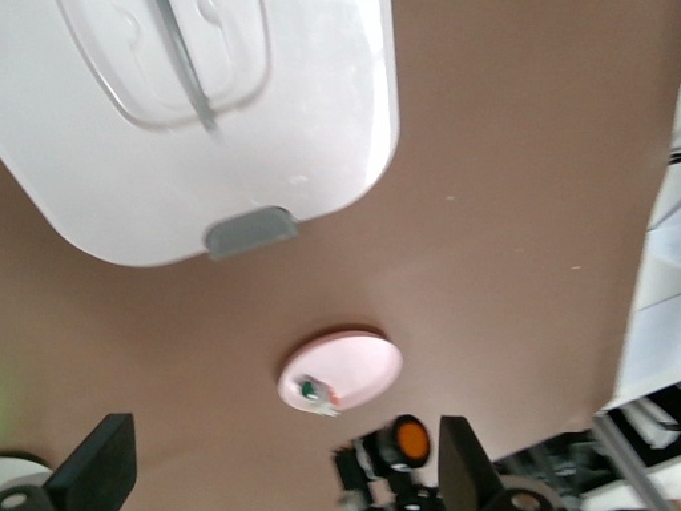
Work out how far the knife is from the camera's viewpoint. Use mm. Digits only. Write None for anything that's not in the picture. None
Find a pink plate. Give the pixel, then the depth in mm. Write None for anything that's not in the picture. column 349, row 361, 764 mm
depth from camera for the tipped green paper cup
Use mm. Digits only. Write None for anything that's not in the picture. None
How much larger is the depth of the surface at column 361, row 147 than that of the surface at column 249, row 53 (mm)? Digits only. 58
The surface at column 226, row 88 is how far from the camera (mm)? Digits only. 292
